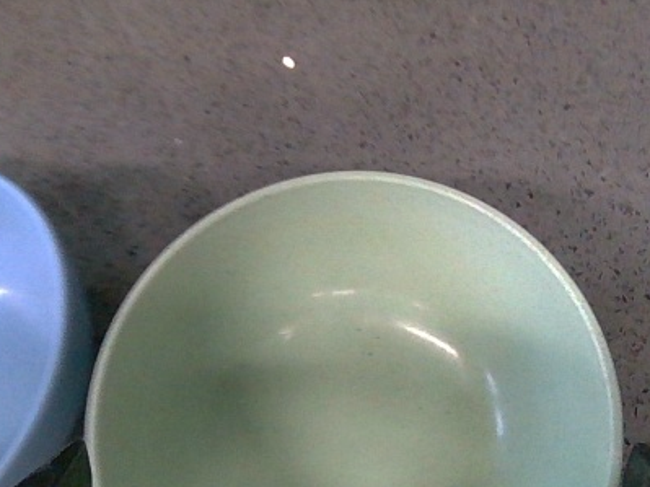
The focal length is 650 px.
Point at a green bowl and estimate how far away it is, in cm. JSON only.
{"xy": [355, 412], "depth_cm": 21.3}
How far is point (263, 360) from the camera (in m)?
0.223
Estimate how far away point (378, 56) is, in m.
0.265
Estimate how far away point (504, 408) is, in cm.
20.1
